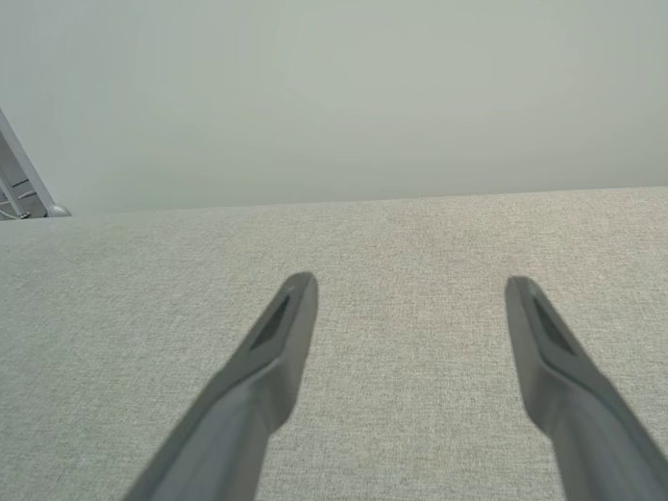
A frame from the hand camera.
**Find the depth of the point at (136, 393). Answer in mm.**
309 millimeters.

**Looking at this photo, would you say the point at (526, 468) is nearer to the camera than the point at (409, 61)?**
Yes.

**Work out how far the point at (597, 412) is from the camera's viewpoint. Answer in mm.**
69 millimeters.

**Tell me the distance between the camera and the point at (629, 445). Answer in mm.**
63 millimeters.

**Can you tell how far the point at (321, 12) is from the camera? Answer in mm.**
580 millimeters.

